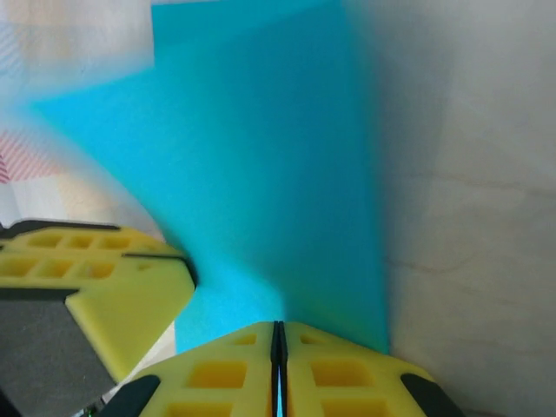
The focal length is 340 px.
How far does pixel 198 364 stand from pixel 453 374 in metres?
0.048

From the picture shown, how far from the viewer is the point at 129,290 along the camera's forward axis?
0.346 ft

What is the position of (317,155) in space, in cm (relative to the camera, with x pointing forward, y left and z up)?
(7.0, -0.9, 1.1)

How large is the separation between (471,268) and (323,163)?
0.032 m

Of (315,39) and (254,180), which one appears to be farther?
(254,180)

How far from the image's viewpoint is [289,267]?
3.33 inches

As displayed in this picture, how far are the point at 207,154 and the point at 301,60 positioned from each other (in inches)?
1.72

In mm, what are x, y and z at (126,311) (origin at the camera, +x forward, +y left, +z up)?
(105, 46, -31)

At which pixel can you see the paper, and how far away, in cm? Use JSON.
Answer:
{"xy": [261, 173], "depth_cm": 8.4}

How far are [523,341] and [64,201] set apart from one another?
30.8cm

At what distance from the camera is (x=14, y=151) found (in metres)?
0.425

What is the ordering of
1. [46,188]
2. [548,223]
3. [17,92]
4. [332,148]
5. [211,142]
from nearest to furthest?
[548,223] → [332,148] → [211,142] → [17,92] → [46,188]

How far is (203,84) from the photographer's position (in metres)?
0.092

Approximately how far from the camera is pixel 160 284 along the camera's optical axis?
0.114m

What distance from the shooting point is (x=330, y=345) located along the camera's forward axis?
74mm

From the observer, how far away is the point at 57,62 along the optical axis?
0.606 ft

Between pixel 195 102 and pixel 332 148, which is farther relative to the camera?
pixel 195 102

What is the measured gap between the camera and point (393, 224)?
0.203ft
